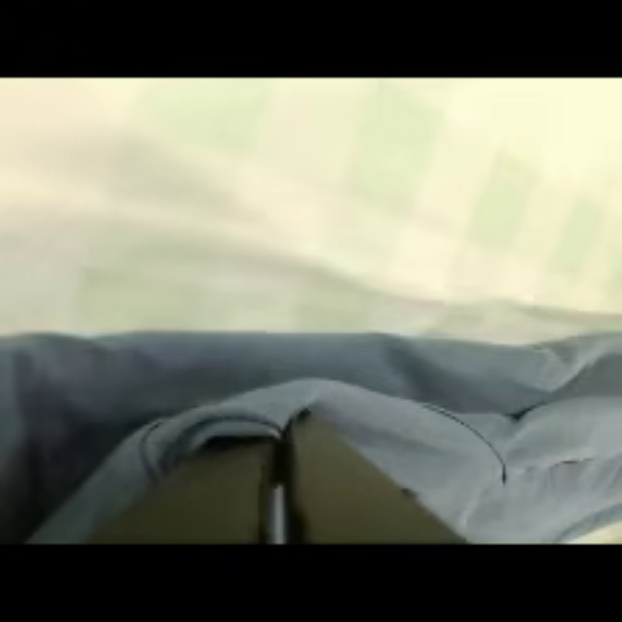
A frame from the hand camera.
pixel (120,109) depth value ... 0.163 m.
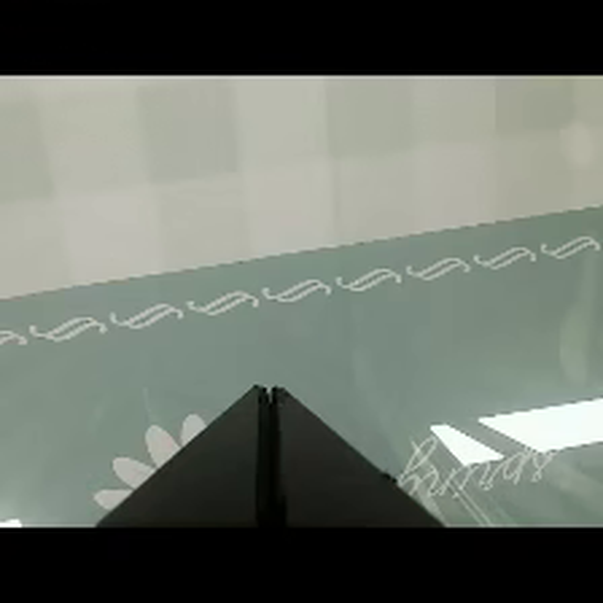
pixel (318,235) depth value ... 0.293 m.
